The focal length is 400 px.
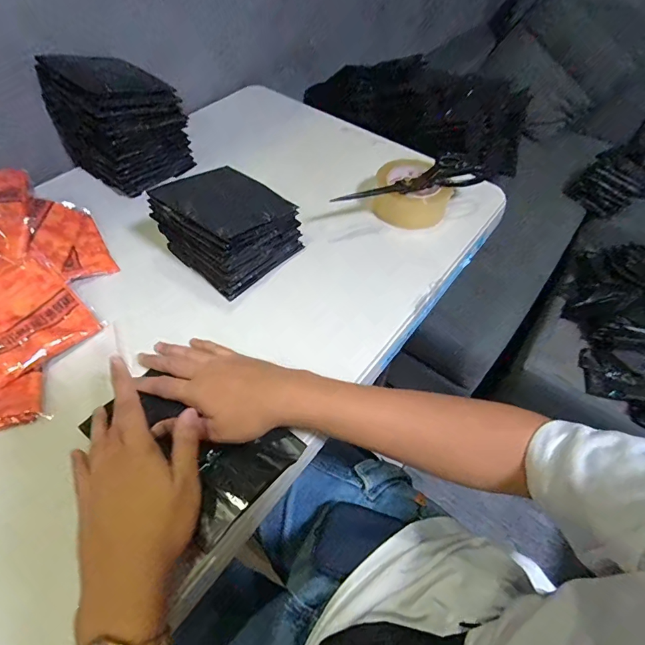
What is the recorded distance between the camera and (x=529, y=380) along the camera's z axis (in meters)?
0.964

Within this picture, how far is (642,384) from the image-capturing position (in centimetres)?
92.9

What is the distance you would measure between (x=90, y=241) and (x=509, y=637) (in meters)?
0.640

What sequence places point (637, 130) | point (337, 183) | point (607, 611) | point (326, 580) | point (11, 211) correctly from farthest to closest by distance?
1. point (637, 130)
2. point (337, 183)
3. point (11, 211)
4. point (326, 580)
5. point (607, 611)

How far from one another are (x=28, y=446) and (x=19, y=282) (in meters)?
0.187

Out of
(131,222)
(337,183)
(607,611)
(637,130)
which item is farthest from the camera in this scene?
(637,130)

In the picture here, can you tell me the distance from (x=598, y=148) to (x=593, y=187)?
0.274 metres

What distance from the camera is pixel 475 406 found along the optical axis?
1.291ft

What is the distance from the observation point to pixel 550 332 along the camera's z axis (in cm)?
103.5

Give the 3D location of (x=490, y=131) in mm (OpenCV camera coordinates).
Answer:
(531, -603, 1268)

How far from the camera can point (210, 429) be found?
0.376 m

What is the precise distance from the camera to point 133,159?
0.608 metres

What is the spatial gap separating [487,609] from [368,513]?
0.485 feet

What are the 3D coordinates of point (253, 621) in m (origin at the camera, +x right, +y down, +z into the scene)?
(-0.074, 0.321, 0.431)

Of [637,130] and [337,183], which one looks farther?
[637,130]

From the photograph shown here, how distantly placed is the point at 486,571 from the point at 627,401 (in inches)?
27.48

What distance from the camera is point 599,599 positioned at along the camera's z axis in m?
0.296

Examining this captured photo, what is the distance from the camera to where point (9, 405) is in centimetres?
41.7

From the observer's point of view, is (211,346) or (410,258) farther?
(410,258)

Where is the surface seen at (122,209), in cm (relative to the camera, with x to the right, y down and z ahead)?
(-30.8, -17.4, 61.7)

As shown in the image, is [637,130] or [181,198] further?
[637,130]

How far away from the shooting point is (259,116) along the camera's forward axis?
867 mm

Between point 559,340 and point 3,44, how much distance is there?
47.48 inches
